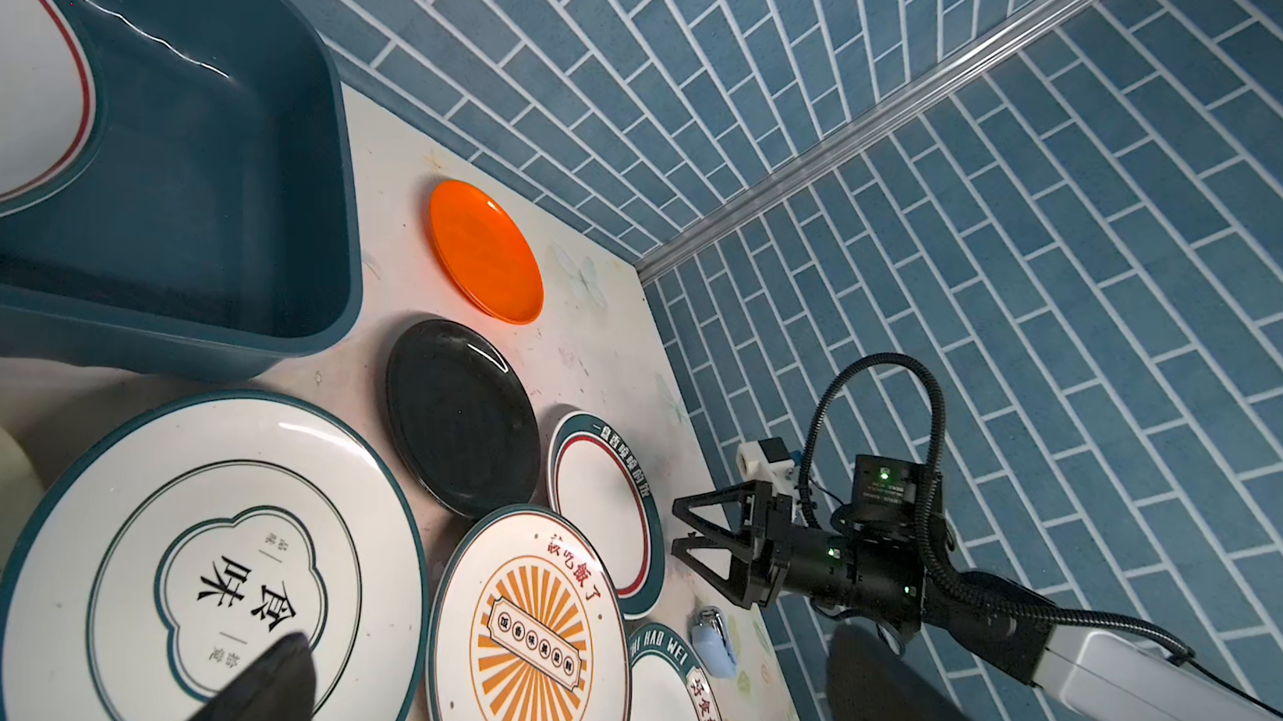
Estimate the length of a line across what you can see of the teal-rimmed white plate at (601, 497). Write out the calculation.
Physical size: about 18.5 cm
Edges: (556, 426), (663, 585)
Size in pixels = sqrt((663 - 556)^2 + (585 - 426)^2) = 192 px
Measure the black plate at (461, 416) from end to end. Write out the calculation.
Physical size: about 14.2 cm
Edges: (428, 320), (491, 510)
Size in pixels = sqrt((491 - 428)^2 + (510 - 320)^2) = 200 px
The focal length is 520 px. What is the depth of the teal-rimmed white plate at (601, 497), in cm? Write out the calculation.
Distance from the camera = focal length * physical size / size in pixels = 520 * 18.5 / 192 = 50.1 cm
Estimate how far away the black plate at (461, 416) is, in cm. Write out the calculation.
Distance from the camera = focal length * physical size / size in pixels = 520 * 14.2 / 200 = 36.9 cm
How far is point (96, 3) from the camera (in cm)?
29.8
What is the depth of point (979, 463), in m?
0.666
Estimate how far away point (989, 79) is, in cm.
72.6
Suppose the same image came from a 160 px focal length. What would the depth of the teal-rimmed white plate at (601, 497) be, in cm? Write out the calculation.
Distance from the camera = focal length * physical size / size in pixels = 160 * 18.5 / 192 = 15.4 cm
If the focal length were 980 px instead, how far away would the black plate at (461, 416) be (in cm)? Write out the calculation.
Distance from the camera = focal length * physical size / size in pixels = 980 * 14.2 / 200 = 69.6 cm
